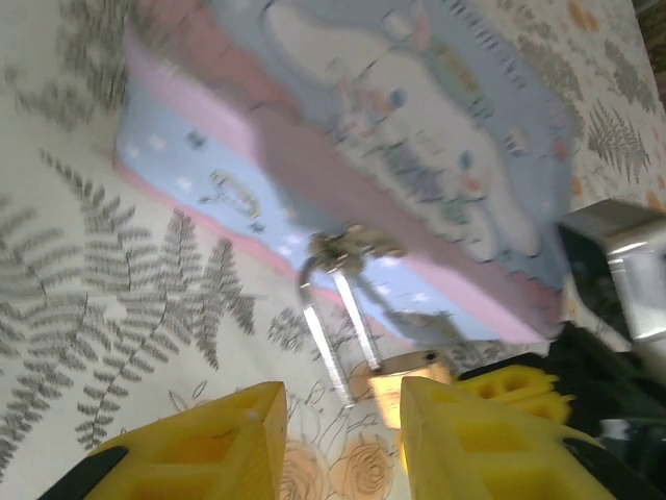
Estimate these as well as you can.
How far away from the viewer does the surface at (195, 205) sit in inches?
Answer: 6.0 in
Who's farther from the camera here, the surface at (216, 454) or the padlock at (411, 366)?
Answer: The padlock at (411, 366)
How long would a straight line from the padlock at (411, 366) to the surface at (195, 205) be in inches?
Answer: 4.0 in
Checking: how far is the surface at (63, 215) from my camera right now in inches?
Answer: 5.5 in
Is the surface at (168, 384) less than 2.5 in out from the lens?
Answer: No
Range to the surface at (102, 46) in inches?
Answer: 6.3 in
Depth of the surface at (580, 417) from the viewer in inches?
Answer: 5.5 in
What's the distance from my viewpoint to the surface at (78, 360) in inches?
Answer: 5.1 in
